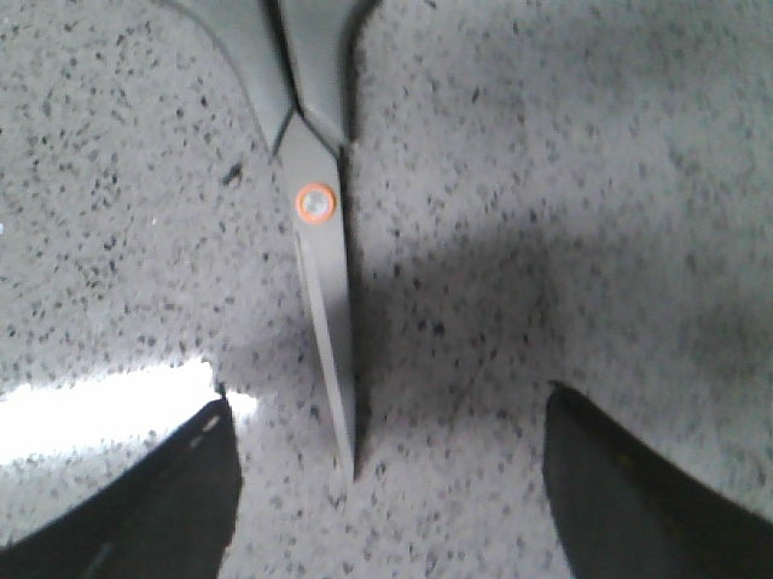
1. Advance the TCP 10 centimeters along its approach direction: would it remain short of the scissors @ (285,47)? (Y/N)
N.
2. Right or left: which way to slide the gripper toward the scissors @ (285,47)? Tell me briefly.
My answer: left.
3. In the robot's wrist image, does the tool tip move up or down to aim at the scissors @ (285,47)? Tell me briefly.
Up from the camera's view.
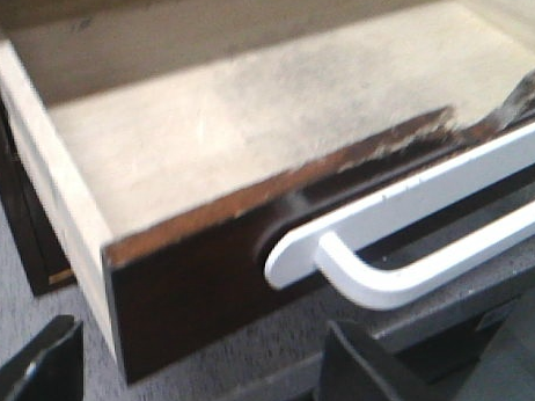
4. Advance the TCP 5 centimeters along its approach direction: would it remain short of the white bar handle @ (323,245)? (Y/N)
Y.
5. Right or left: which way to slide the gripper toward the white bar handle @ (323,245)? Tell me briefly.
My answer: right.
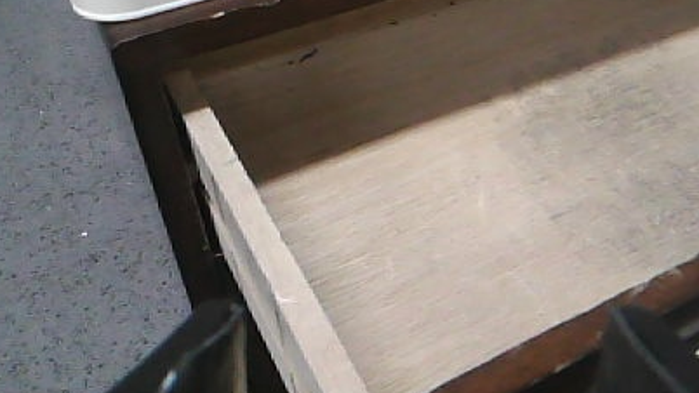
6. Advance the TCP 50 centimeters along its approach direction: would it remain short of the drawer @ (517,146)? (Y/N)
N.
7. Right or left: which way to slide the gripper toward the drawer @ (517,146)? Tell me briefly.
My answer: right.
